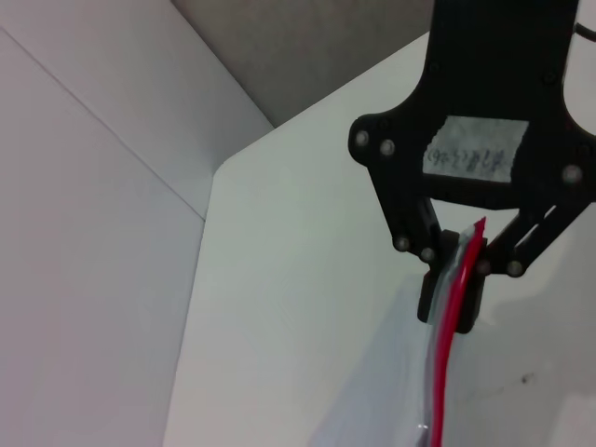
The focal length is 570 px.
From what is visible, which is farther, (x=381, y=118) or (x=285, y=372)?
(x=285, y=372)

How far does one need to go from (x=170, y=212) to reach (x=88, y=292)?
0.152m

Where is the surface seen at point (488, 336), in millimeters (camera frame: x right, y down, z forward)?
(110, 62, 320)

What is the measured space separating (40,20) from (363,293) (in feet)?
1.236

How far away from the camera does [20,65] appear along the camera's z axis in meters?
0.476

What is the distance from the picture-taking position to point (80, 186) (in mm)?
494

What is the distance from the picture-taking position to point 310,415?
371mm

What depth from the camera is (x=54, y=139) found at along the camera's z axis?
48.4 cm

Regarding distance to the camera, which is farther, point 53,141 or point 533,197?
point 53,141

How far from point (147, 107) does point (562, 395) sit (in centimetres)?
49.0

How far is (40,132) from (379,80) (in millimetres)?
325

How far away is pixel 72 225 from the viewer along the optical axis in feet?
1.549

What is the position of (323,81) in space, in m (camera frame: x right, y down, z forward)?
(0.046, -0.211, 0.828)

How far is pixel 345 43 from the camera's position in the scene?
0.784 m

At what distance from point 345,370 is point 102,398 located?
19.8cm

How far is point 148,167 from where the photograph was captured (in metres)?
0.585

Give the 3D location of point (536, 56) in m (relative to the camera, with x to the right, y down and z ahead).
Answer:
(0.061, -0.043, 0.144)

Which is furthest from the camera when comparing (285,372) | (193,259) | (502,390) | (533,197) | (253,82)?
(253,82)

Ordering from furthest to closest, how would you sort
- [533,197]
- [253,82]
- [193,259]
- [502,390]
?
1. [253,82]
2. [193,259]
3. [502,390]
4. [533,197]

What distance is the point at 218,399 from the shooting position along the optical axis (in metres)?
0.442

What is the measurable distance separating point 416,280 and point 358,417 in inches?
3.82

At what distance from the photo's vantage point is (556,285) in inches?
12.23

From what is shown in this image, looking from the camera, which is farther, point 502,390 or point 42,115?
point 42,115
